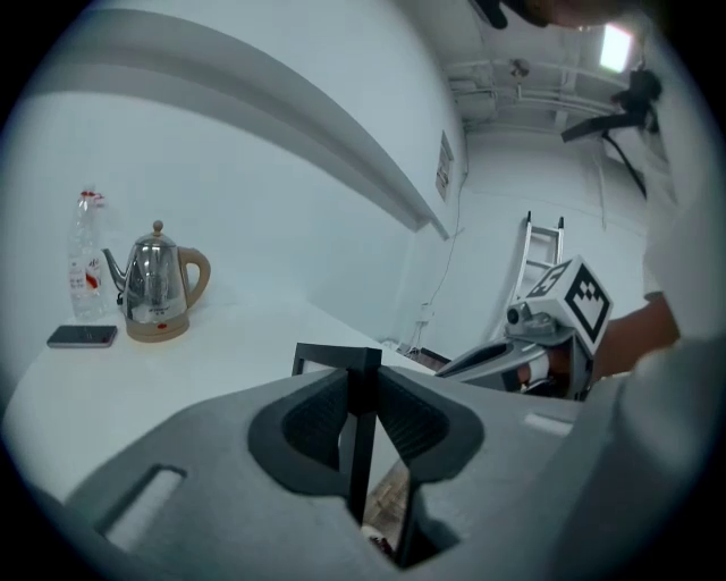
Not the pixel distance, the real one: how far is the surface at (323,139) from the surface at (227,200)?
18.0 in

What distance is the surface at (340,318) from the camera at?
37.4 in

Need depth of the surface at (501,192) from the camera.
62.9 in

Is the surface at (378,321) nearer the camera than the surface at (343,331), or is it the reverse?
the surface at (343,331)

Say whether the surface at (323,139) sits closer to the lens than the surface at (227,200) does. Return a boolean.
false

